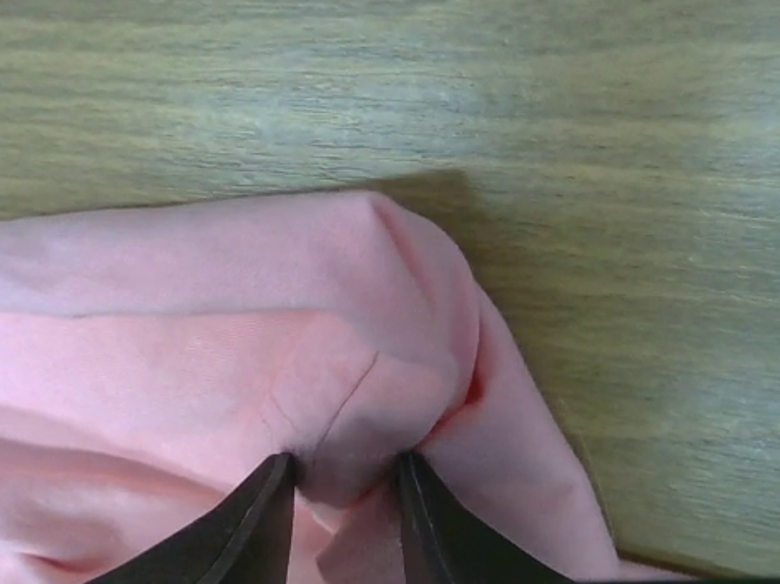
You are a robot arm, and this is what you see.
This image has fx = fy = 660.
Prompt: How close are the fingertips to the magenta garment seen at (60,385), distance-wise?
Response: The magenta garment is 8.2 cm away.

